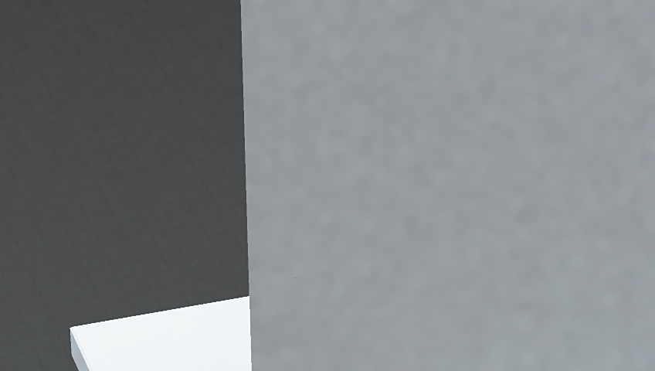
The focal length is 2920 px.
How much is the distance from the spot at pixel (594,248) to the spot at pixel (637,340), in cm?
Approximately 7cm.
Depth to the spot at pixel (514,254), please. Give it in cm.
Close to 187cm.
Estimate the camera's range to the spot at pixel (471,103). Give it in cm.
About 182cm from the camera.
what is distance of the spot at pixel (395,236) to the camera
Give it in cm.
The camera is 188cm from the spot at pixel (395,236).
I need to know which is nearer the camera, the spot at pixel (72,93) or the spot at pixel (637,340).
Going with the spot at pixel (637,340).
